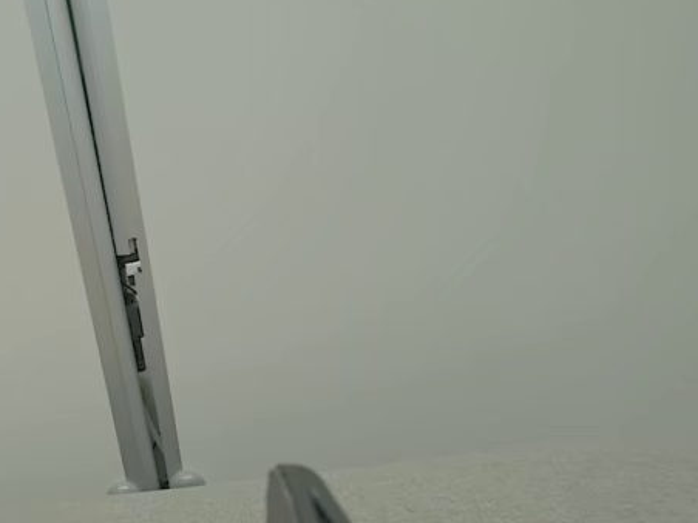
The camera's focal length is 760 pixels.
the camera and the spot at pixel (243, 70) less than 130 cm apart? yep
the depth at the spot at pixel (40, 84) in cm? 67.3
How far into the scene is the spot at pixel (243, 398), counting from the camera in cm? 77.3
What's the straight distance from the spot at pixel (547, 188) over to the spot at pixel (243, 398) in cm? 33.7
Need depth of the spot at pixel (547, 188) from the camera. (Unit: cm) 78.4
